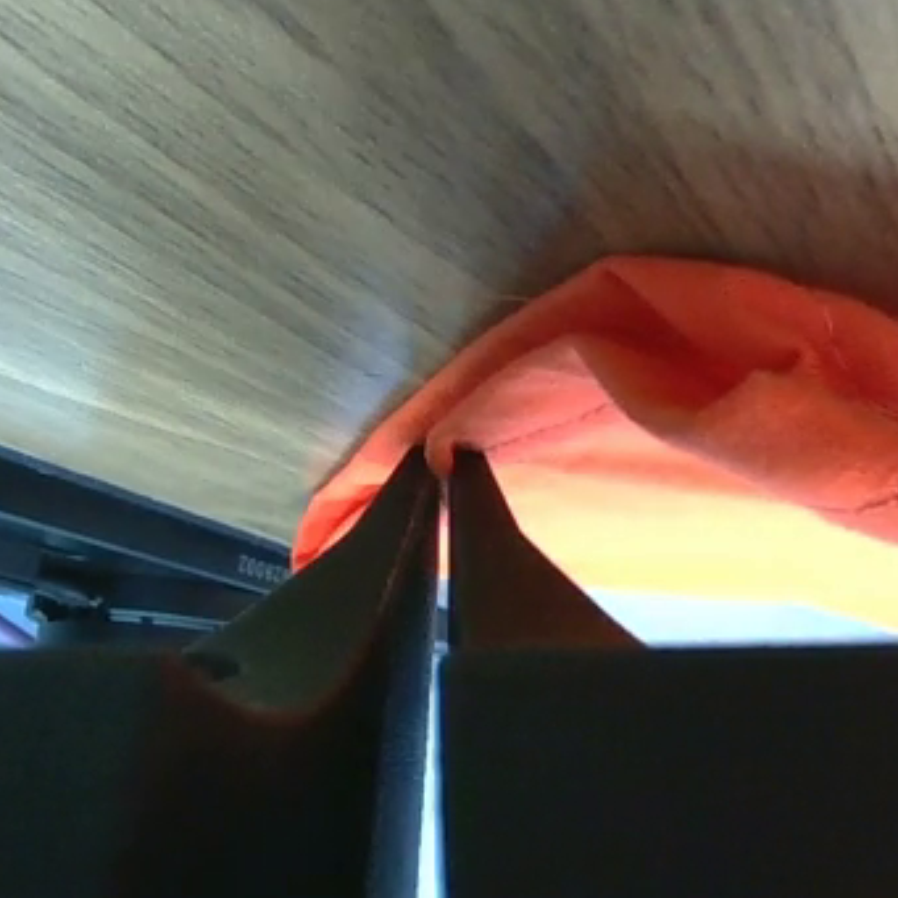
Question: Does the fabric at x=701, y=430 lie left or right of the jaws?
(A) right
(B) left
Answer: (A)

